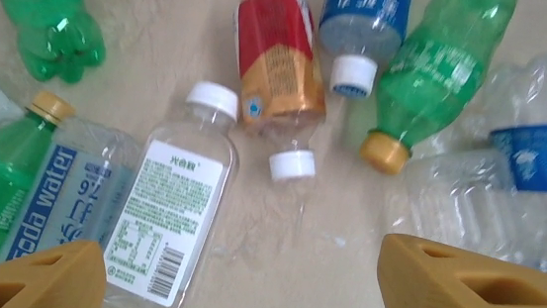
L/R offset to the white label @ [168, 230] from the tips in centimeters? 4.3 cm left
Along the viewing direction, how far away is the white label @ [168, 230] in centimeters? 24.4 cm
